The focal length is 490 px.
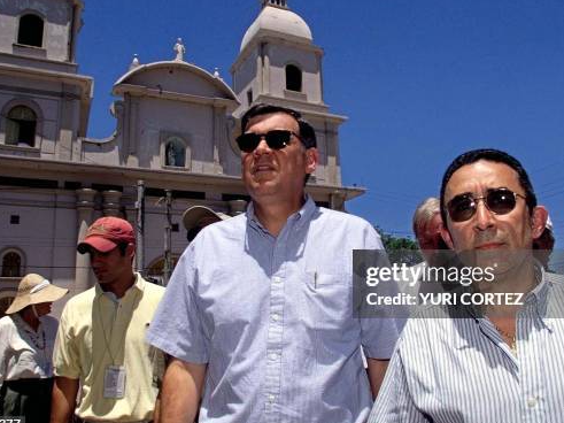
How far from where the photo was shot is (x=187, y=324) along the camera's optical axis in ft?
6.80

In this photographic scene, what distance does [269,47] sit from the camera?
2532 cm

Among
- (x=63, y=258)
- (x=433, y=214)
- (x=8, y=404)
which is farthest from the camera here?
(x=63, y=258)

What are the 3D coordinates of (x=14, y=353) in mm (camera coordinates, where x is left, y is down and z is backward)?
(2384, 1263, -4462)

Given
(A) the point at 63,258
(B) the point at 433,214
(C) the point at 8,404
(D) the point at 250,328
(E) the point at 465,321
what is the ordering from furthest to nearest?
(A) the point at 63,258
(C) the point at 8,404
(B) the point at 433,214
(D) the point at 250,328
(E) the point at 465,321

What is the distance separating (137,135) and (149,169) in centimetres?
211

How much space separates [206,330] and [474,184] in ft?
3.98

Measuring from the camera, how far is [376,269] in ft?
6.72

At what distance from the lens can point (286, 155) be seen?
2194 millimetres

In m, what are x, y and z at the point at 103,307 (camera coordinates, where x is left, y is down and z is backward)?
(1.14, 0.61, -3.19)

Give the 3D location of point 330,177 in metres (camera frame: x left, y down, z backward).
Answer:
(-2.46, -1.73, -25.17)

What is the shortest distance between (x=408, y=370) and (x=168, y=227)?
17348 millimetres

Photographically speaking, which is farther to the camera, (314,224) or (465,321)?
(314,224)

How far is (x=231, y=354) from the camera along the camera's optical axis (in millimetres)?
1941

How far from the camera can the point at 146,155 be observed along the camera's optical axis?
73.5ft

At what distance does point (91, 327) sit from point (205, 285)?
1.46 m

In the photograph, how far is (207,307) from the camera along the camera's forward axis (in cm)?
203

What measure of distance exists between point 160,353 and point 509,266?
217cm

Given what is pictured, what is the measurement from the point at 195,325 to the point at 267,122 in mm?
946

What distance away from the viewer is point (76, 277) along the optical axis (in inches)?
772

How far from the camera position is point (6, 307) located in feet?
62.1

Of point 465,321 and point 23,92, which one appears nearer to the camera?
point 465,321

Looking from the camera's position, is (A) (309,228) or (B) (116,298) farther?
(B) (116,298)
